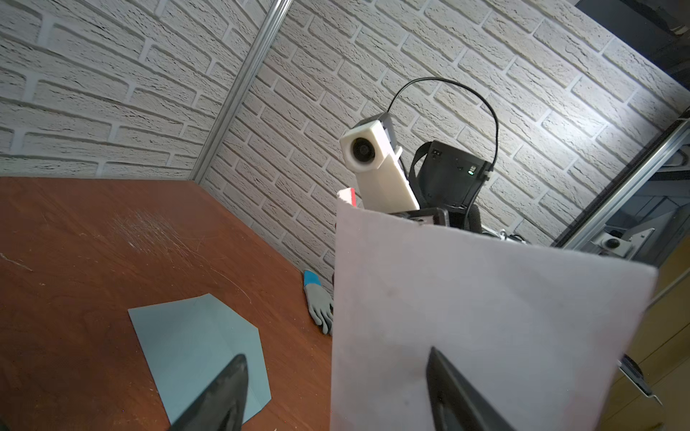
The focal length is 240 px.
- How far is pixel (299, 189) from where the picture was taken?
A: 51.4 centimeters
B: 123.8 centimeters
C: 79.8 centimeters
D: 33.1 centimeters
- C: 79.8 centimeters
- For this image, determine the depth of pixel (400, 82).
A: 68.4 centimeters
B: 46.9 centimeters
C: 99.8 centimeters
- A: 68.4 centimeters
- depth from camera for pixel (391, 21)
A: 66.7 centimeters
B: 38.5 centimeters
- A: 66.7 centimeters
- Guess how far pixel (588, 86) is from the lens.
A: 60.5 centimeters
B: 31.6 centimeters
- A: 60.5 centimeters
- camera to pixel (266, 311) distance pls
A: 54.6 centimeters
B: 86.3 centimeters
- A: 54.6 centimeters
- What's the depth to pixel (163, 126)?
A: 17.9 centimeters
B: 65.5 centimeters
C: 34.2 centimeters
- B: 65.5 centimeters
- Pixel (498, 61) — depth?
A: 62.9 centimeters
B: 33.1 centimeters
C: 119.3 centimeters
- A: 62.9 centimeters
- How far apart are pixel (588, 86) and pixel (498, 61) in real space, point to point?
A: 22.1 centimeters
B: 11.2 centimeters
- A: 22.1 centimeters
